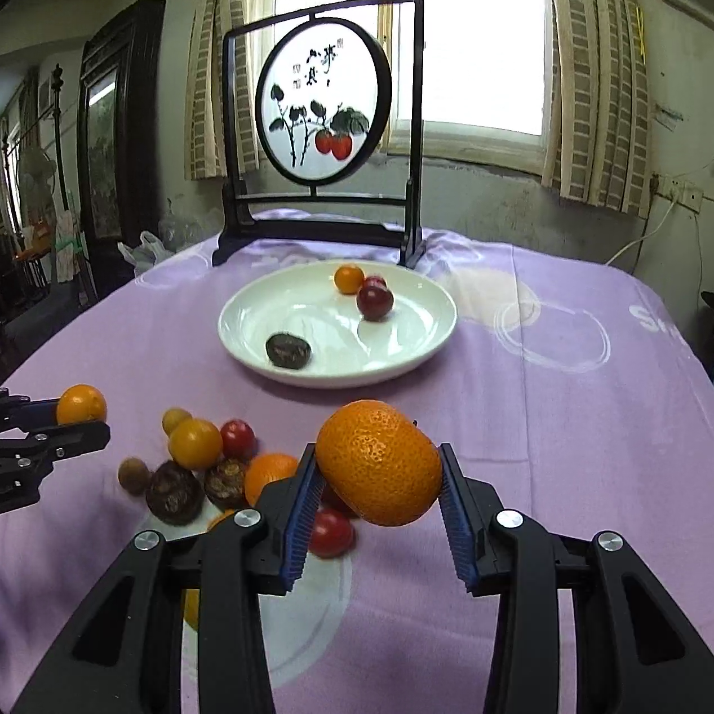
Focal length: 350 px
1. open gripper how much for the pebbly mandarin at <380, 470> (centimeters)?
4.2 cm.
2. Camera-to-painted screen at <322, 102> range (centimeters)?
41.2 cm.
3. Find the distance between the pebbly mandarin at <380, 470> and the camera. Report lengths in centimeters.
9.6 cm.
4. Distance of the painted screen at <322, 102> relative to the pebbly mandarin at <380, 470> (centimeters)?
53.9 cm.
